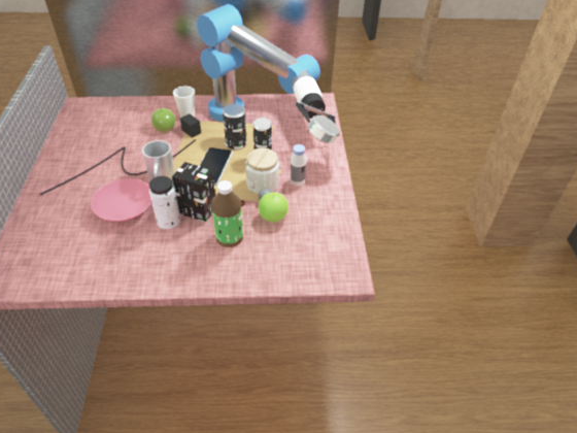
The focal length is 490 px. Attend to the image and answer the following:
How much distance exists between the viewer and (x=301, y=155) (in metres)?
1.305

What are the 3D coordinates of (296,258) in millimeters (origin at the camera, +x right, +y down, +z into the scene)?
(18, 101, 1192)

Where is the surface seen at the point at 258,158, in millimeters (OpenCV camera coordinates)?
(-81, -154, 1302)

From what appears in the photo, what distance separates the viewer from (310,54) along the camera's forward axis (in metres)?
1.742

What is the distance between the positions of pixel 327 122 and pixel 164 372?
114.7cm

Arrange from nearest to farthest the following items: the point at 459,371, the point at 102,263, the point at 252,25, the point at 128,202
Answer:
the point at 102,263 → the point at 128,202 → the point at 252,25 → the point at 459,371

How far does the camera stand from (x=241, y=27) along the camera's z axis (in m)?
1.411

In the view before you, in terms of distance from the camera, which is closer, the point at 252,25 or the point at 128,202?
the point at 128,202

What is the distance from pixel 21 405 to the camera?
1.749m

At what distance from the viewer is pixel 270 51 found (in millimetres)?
1448

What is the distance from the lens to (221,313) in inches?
80.50

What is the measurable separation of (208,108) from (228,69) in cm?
16.8

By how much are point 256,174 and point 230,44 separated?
419 millimetres

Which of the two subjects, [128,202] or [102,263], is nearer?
[102,263]

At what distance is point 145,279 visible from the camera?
1.135m

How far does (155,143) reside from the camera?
1340mm

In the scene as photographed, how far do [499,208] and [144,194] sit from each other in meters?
1.541

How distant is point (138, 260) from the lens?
1.176 m

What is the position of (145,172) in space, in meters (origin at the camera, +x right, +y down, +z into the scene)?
(-0.408, -0.125, 1.396)

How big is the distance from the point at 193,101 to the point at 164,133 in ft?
0.444

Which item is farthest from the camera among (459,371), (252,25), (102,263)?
(459,371)

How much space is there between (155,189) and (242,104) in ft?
1.823

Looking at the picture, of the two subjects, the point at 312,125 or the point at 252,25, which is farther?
the point at 252,25
